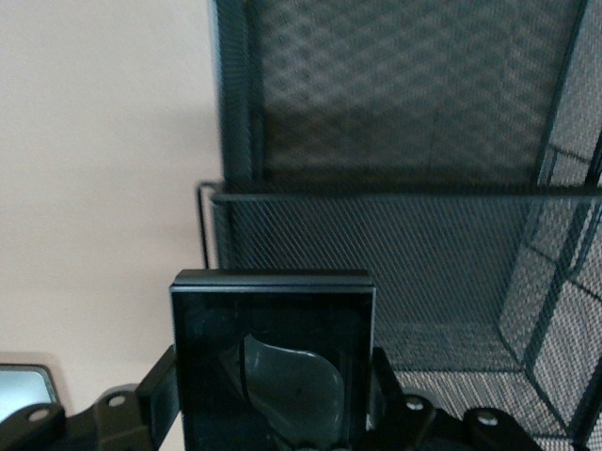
The small black phone at pixel (272, 357) appears at a camera distance of 13.9 cm.
Between the spot at (404, 320) and the spot at (39, 96), the one that lies farther from the camera is the spot at (404, 320).
The spot at (551, 135) is at a depth of 29.6 cm.
The real-world distance between the small black phone at pixel (272, 357) and the spot at (134, 230) is approximately 25.1 cm.
From the spot at (551, 135) to the spot at (451, 45) it is 11.3 cm.
The spot at (451, 45) lies at roughly 27.5 cm from the camera.
